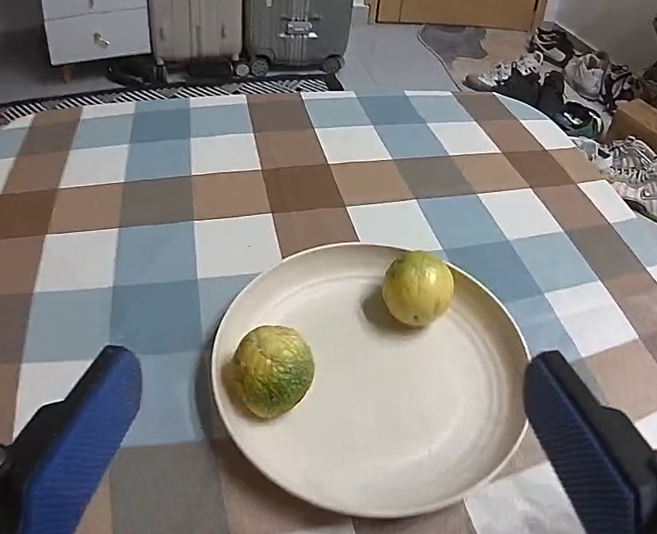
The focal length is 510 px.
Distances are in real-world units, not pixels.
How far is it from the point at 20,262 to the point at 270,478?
0.310 metres

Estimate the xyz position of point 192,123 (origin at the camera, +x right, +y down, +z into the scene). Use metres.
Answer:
(-0.167, -0.173, 0.584)

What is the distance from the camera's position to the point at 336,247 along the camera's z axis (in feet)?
1.347

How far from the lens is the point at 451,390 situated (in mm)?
355

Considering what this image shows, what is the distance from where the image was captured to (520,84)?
1733 mm

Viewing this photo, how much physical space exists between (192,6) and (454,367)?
1754 mm

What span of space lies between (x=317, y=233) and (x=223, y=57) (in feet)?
5.235

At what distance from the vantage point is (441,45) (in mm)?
2210

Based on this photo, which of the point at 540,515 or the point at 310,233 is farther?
the point at 310,233

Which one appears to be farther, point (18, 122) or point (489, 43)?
point (489, 43)

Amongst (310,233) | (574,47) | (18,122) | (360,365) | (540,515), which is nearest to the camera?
(540,515)

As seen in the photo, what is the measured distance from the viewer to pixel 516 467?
316mm

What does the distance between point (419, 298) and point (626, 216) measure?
1.105 feet

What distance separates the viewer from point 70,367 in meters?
0.344

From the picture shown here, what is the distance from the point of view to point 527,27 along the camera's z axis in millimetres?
2518

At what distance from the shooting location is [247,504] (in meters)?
0.291

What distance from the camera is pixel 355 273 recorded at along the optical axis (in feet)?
1.382

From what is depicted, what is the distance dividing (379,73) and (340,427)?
1849mm

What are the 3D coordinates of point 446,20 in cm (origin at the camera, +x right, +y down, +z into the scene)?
(63.6, -131.0, 242.1)

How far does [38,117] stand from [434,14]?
2334mm

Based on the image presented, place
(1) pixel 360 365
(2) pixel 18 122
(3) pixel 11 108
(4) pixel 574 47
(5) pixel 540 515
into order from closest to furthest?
(5) pixel 540 515
(1) pixel 360 365
(2) pixel 18 122
(3) pixel 11 108
(4) pixel 574 47

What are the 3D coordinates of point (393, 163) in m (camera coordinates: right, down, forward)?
(0.073, -0.115, 0.555)

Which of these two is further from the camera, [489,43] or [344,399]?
[489,43]
